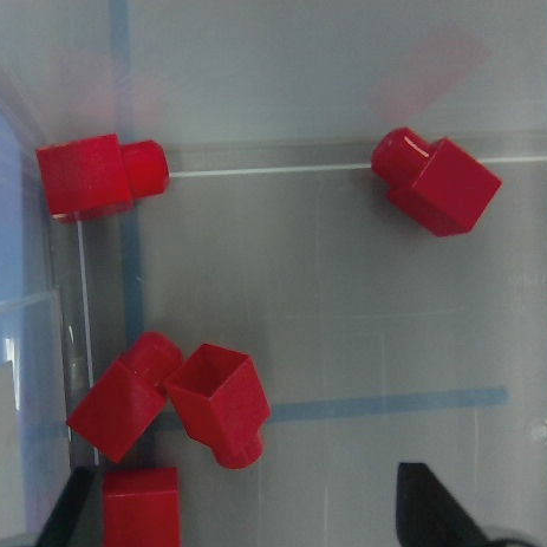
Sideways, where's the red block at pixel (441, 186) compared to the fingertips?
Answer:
Around 10 cm to the right.
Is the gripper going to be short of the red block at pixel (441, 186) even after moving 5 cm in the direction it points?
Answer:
Yep
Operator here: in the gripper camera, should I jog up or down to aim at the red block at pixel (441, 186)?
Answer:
Needs to go up.
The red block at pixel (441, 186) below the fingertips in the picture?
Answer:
Nope.
